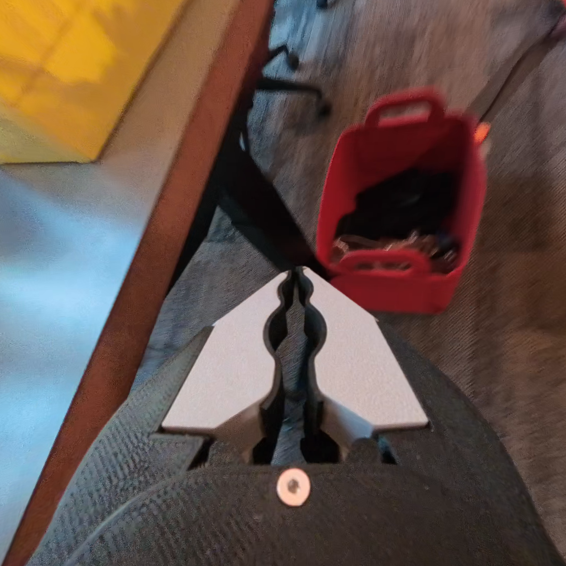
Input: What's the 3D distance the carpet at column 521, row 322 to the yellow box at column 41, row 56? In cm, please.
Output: 90.7 cm
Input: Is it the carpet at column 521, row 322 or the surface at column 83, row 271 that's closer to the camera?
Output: The surface at column 83, row 271
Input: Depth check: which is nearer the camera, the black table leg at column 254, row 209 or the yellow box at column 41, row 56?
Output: The yellow box
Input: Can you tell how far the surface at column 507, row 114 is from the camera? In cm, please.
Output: 85.3 cm
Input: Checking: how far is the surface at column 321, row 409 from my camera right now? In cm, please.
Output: 6.9 cm
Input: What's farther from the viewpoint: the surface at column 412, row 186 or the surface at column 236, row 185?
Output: The surface at column 412, row 186
